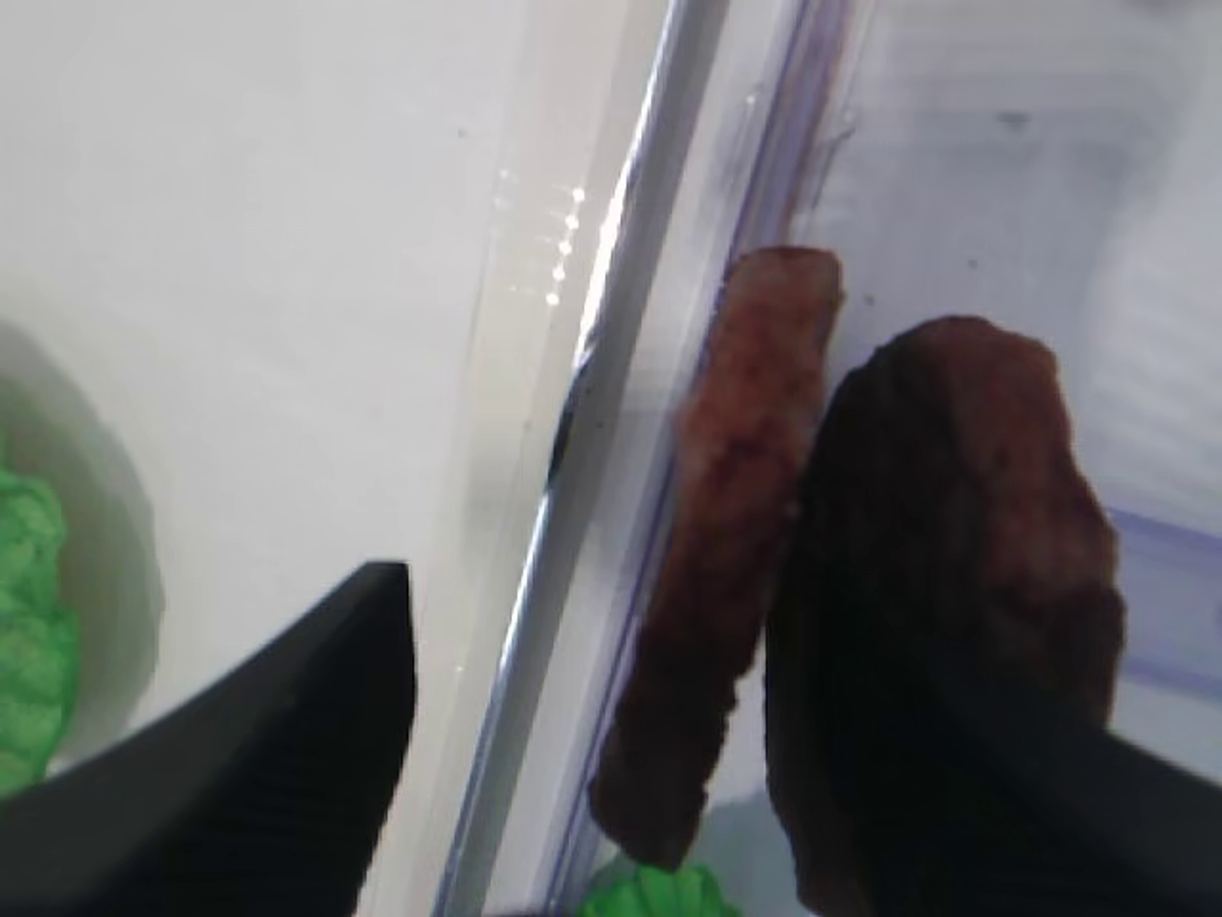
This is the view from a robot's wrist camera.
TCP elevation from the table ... 7 cm
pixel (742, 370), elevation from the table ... 8 cm
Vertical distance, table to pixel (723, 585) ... 9 cm
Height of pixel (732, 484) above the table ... 9 cm
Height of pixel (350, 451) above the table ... 0 cm
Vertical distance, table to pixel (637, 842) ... 8 cm
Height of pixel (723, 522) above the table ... 9 cm
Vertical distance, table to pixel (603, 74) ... 0 cm
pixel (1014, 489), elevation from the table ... 8 cm
